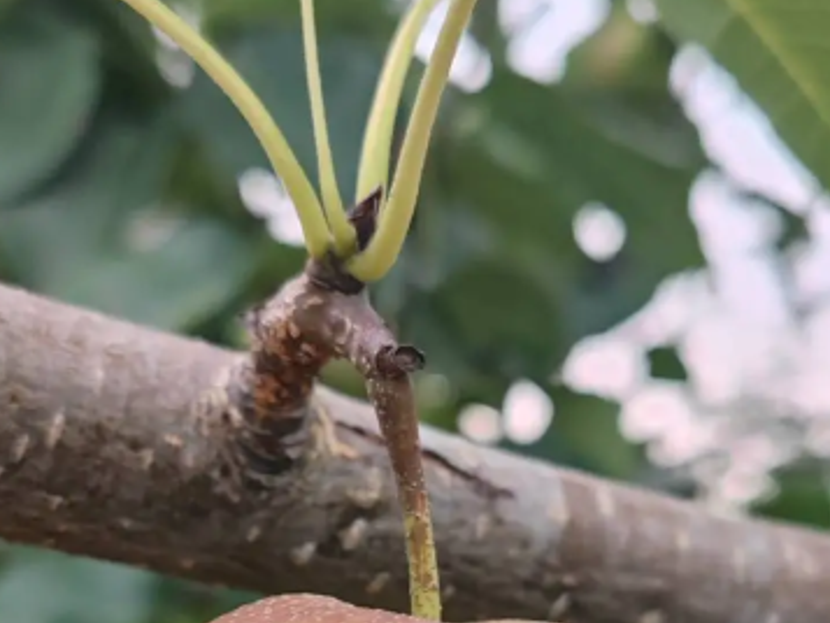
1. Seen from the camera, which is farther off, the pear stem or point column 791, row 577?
Point column 791, row 577.
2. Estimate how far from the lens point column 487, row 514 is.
28.7cm.
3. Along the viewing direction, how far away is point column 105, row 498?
26.6cm.
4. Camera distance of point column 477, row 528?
28.7cm.
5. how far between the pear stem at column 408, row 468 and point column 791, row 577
9.7cm.
